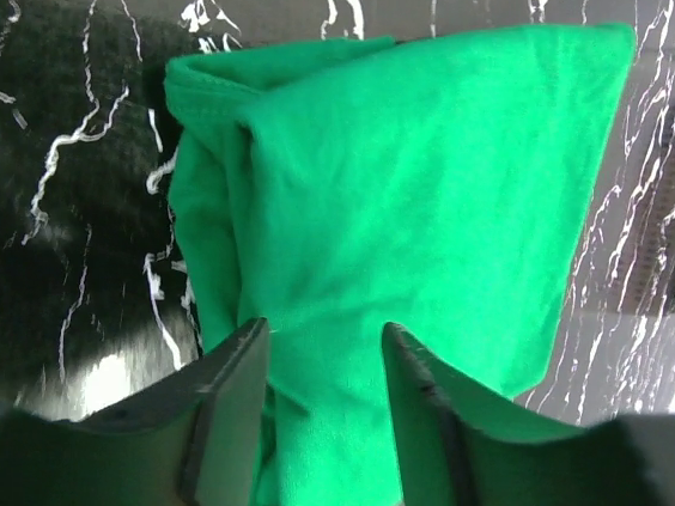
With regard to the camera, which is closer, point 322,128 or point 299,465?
point 322,128

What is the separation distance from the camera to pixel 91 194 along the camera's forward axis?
0.416ft

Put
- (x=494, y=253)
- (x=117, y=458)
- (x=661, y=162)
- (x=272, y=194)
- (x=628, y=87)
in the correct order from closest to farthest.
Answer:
(x=117, y=458) < (x=272, y=194) < (x=494, y=253) < (x=628, y=87) < (x=661, y=162)

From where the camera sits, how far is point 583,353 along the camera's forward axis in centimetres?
40.5

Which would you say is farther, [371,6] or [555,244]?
[555,244]

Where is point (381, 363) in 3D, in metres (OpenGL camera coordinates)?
(0.016, -0.041, -0.174)

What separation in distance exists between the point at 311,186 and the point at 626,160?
0.32m

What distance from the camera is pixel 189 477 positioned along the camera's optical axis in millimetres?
73

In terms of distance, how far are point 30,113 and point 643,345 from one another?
1.972 feet

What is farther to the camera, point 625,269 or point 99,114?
point 625,269

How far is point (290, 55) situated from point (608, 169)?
0.29 metres

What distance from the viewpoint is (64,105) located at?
0.12 metres

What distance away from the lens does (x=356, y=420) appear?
0.17 metres

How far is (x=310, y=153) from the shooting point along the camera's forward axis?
5.21 inches

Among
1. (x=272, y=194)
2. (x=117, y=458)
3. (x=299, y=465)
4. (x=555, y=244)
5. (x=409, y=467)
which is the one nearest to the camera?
(x=117, y=458)

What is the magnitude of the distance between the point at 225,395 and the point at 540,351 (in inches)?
9.92

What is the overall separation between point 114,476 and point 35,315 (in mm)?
93

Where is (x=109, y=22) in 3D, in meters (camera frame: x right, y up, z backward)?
(-0.059, 0.059, -0.120)

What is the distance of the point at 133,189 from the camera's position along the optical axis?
134 mm

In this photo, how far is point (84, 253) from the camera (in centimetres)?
12.9

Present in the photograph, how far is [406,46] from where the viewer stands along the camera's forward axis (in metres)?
0.15

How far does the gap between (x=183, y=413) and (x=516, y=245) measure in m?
0.19

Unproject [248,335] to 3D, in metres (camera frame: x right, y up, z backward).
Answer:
(-0.024, -0.022, -0.125)
